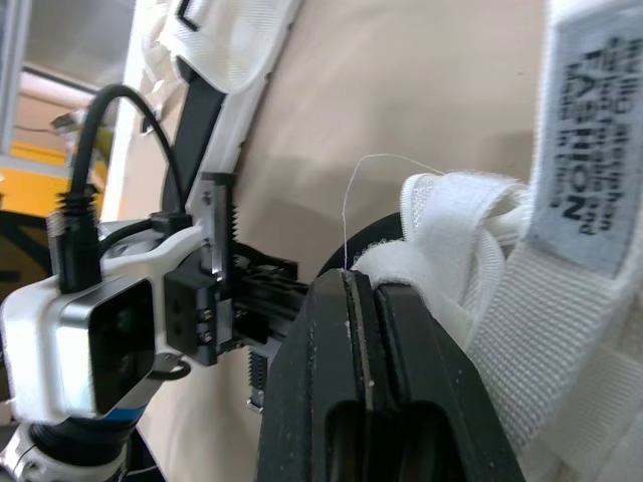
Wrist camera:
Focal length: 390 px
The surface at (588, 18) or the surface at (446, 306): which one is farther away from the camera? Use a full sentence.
Comparing the surface at (446, 306) and the surface at (588, 18), the more distant object is the surface at (446, 306).

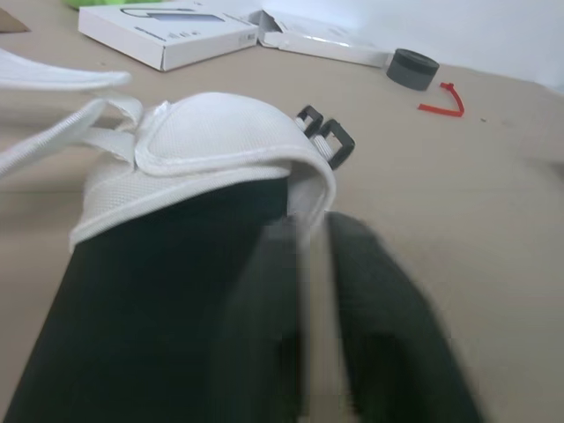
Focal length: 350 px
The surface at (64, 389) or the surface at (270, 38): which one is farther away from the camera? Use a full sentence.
Comparing the surface at (270, 38) and the surface at (64, 389), the more distant object is the surface at (270, 38).

